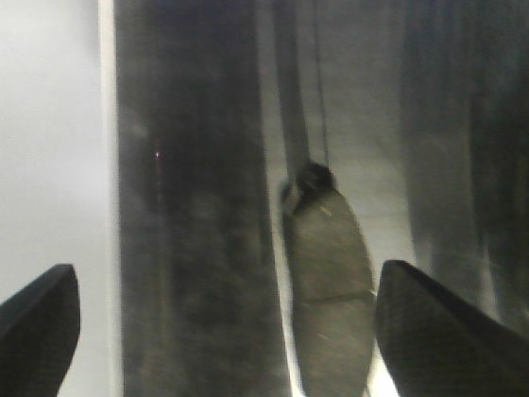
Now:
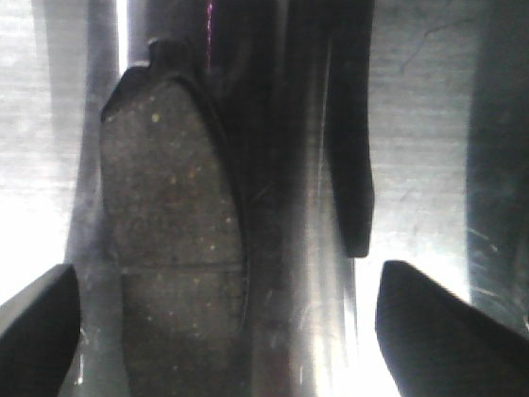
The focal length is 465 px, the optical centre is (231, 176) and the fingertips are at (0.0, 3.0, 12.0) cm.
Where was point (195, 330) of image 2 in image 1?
[350, 341]
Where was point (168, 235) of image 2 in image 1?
[333, 279]
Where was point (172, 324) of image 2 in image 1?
[335, 338]
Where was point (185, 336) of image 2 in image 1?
[344, 346]
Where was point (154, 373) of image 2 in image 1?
[326, 378]
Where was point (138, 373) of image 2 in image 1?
[315, 379]
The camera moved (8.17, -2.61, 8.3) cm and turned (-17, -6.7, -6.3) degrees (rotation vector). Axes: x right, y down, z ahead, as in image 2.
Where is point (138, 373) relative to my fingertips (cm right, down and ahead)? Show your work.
In image 1: (315, 379)
Lens distortion: small
Without the rotation = (315, 379) rotated by (17, 6.7, 6.3) degrees = (349, 243)
Parallax in x = 349 − 138 = 211 px
Pixels from centre = 349 − 231 = 118 px
Depth = (focal length × move right − pixels from centre × move ahead) / parallax = (465 × 8.17 − 118 × 8.3) / 211 = (3799.05 − 979.4) / 211 = 2819.65 / 211 = 13.4 cm
Right of the camera = (x − centre x) × depth / focal length = (138 − 231) × 13.4 / 465 = -2.7 cm
Down from the camera = (y − centre y) × depth / focal length = (373 − 176) × 13.4 / 465 = 5.7 cm
From the fingertips = (right, down, depth) − fingertips = (-2.7, 5.7, 13.4) − (0.0, 3.0, 12.0) = (-2.7, 2.7, 1.4) cm
Between the fingers? no
